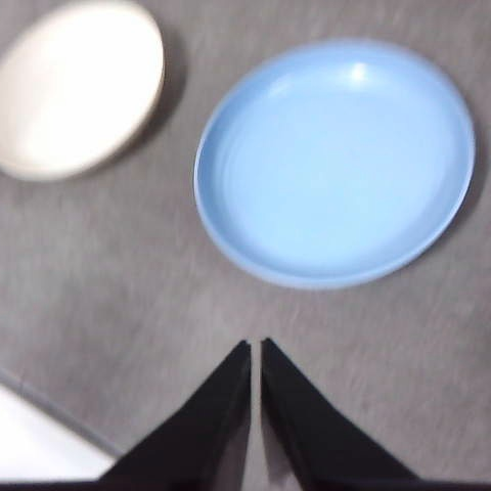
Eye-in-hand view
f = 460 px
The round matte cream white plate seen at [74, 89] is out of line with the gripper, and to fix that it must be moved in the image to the right.
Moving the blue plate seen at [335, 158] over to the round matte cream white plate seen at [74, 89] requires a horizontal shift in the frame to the left.
